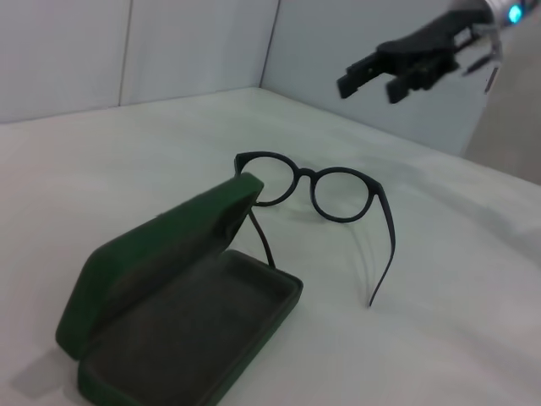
Locate the case with one point.

169,295

